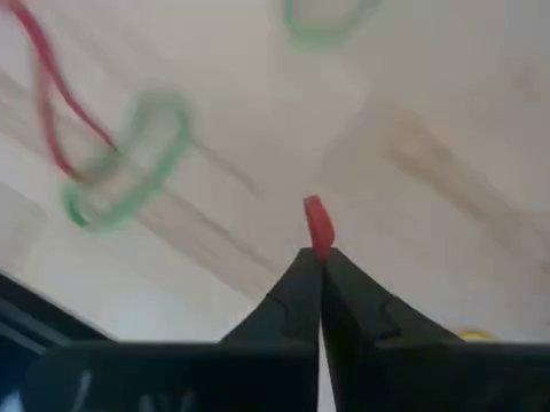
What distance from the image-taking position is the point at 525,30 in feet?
0.505

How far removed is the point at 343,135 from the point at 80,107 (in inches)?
4.67

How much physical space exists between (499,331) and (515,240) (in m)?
0.052

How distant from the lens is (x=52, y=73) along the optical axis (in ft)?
0.538

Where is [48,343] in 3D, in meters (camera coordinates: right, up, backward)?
(-0.122, -0.074, -0.202)

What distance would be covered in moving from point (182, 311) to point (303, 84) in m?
0.130

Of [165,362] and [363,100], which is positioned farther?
[363,100]

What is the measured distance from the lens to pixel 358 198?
0.177 metres

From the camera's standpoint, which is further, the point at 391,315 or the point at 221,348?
the point at 391,315

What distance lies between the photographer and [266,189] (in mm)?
177

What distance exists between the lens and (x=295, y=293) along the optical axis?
7.7cm

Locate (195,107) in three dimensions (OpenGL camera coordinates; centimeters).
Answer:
(-3.5, 4.4, -16.7)

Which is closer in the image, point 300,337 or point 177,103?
point 300,337

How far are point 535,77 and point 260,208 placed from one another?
13.5cm

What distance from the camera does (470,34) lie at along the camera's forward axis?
15.5 cm

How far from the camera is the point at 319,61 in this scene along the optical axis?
0.524 ft

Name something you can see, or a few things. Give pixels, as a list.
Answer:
- red rubber band [316,224]

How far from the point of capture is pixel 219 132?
0.557ft
